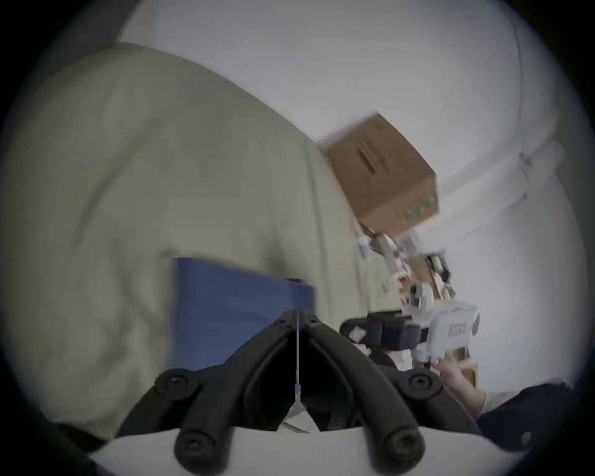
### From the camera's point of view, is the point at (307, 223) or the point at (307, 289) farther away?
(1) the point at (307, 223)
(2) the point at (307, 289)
1

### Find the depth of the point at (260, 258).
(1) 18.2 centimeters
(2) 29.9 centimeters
2

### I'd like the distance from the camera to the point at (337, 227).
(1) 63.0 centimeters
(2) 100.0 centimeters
1

